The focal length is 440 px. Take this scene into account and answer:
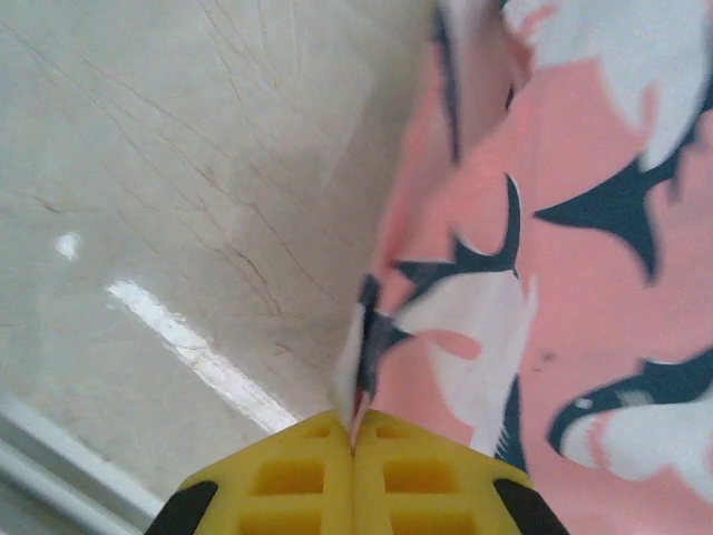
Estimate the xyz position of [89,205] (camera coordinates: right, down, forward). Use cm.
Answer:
(-8.0, -1.9, 13.2)

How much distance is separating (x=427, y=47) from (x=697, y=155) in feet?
0.36

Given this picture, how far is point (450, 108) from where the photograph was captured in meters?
0.14

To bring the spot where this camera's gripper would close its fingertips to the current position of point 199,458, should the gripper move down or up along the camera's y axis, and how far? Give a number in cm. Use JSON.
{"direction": "down", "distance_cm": 3.2}

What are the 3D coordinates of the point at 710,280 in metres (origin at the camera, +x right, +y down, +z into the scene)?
(0.141, 0.004, 0.169)

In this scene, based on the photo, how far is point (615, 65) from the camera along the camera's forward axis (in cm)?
15.1

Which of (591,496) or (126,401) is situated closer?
(126,401)

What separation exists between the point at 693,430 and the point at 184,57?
0.773ft

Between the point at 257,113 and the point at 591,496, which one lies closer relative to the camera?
the point at 257,113

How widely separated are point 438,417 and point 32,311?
0.456ft

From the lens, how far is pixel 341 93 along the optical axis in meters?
0.14

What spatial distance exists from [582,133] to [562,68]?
0.92 inches

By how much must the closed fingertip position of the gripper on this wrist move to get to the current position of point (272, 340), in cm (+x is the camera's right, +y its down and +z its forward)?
(-2.7, -1.1, 5.7)

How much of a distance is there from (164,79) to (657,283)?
0.19 meters

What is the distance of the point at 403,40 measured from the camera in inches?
5.45

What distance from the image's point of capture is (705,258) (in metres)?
0.17

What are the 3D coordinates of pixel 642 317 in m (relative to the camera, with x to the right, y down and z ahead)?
(0.114, 0.019, 0.168)

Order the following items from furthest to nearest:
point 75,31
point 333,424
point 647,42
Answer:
point 647,42 → point 75,31 → point 333,424

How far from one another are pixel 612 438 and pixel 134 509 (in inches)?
7.21

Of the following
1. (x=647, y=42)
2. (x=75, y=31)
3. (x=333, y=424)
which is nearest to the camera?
(x=333, y=424)

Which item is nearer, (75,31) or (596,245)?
(75,31)

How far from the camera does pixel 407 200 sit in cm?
14.8

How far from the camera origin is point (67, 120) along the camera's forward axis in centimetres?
12.7

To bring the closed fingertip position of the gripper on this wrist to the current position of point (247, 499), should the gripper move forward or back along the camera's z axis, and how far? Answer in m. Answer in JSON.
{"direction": "back", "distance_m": 0.034}

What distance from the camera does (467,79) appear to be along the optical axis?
0.472 ft

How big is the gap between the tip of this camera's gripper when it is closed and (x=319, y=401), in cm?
6.5

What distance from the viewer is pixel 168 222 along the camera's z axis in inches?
5.39
